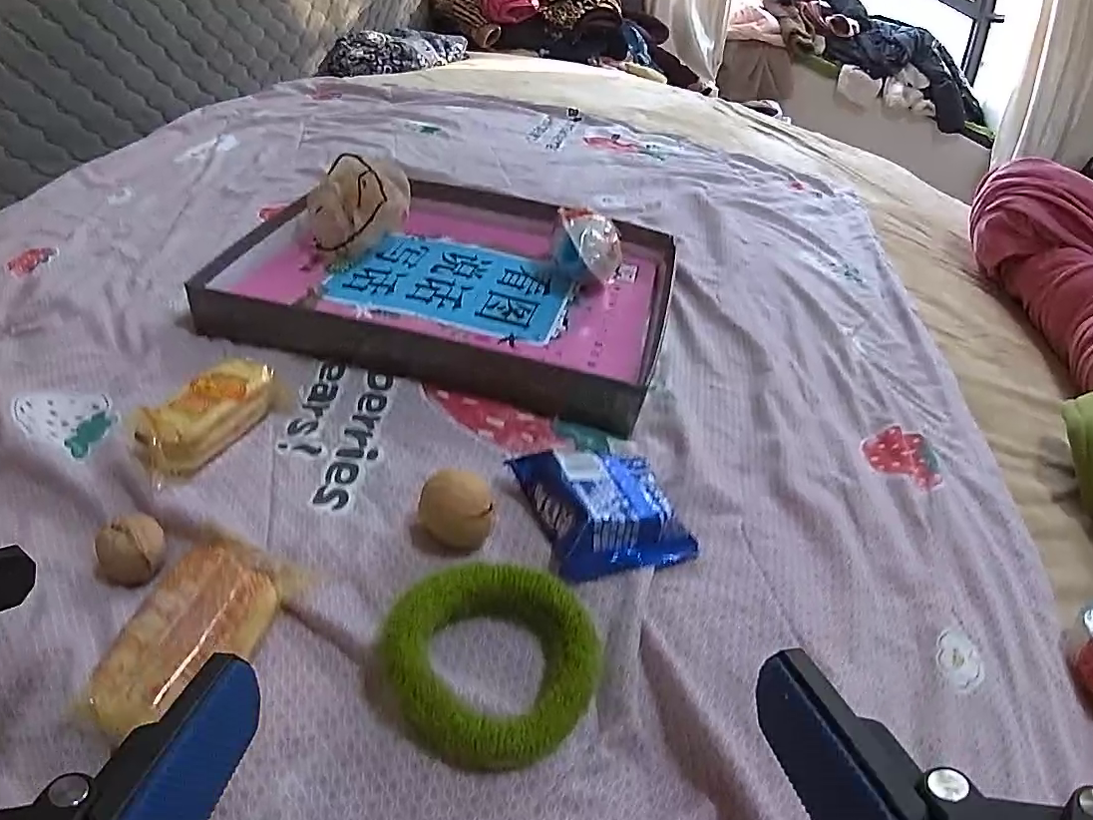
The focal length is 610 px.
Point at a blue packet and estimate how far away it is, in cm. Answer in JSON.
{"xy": [603, 510], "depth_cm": 25.2}
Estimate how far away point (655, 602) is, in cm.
24.7
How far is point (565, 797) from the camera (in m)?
0.187
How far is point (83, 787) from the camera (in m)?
0.063
